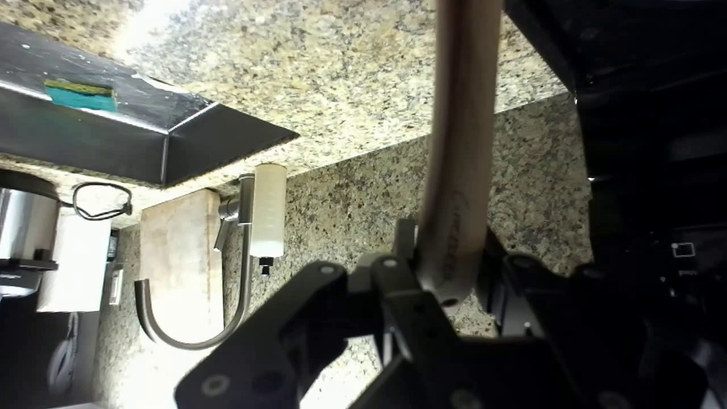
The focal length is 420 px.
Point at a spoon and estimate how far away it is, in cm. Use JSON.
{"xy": [463, 113], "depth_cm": 13.4}
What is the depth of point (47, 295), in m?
1.192
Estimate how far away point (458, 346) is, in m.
0.084
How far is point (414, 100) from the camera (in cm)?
56.7
